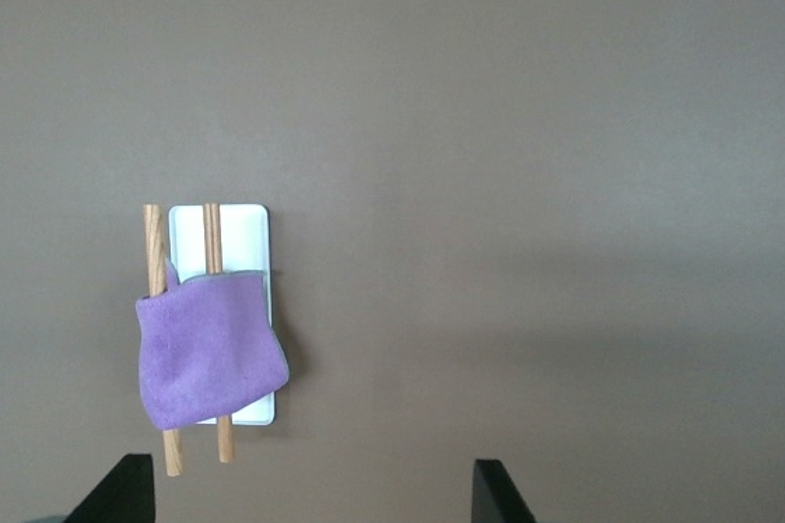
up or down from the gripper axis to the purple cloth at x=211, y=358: down
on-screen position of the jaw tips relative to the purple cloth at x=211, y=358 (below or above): below
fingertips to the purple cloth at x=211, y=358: 13.0 inches
